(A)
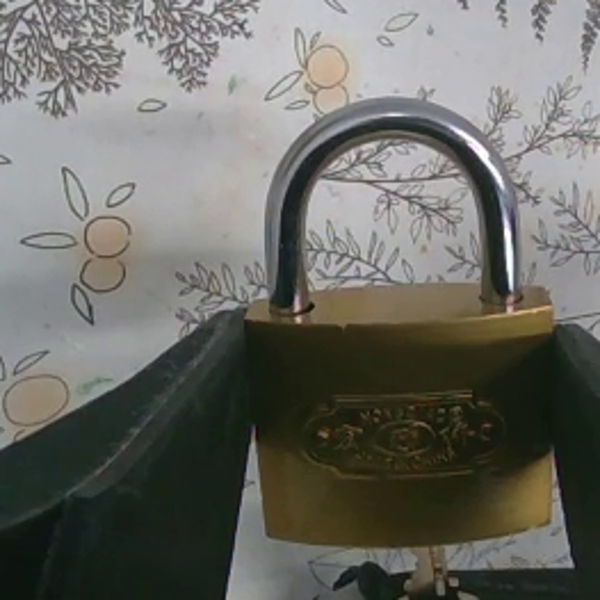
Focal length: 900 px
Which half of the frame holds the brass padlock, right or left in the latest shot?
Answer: right
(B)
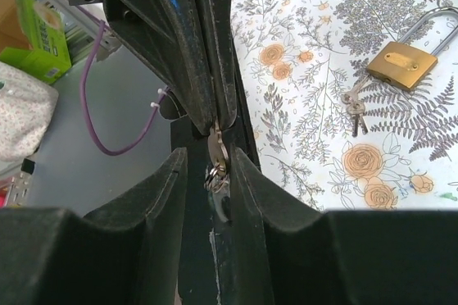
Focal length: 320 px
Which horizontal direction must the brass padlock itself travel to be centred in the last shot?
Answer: left
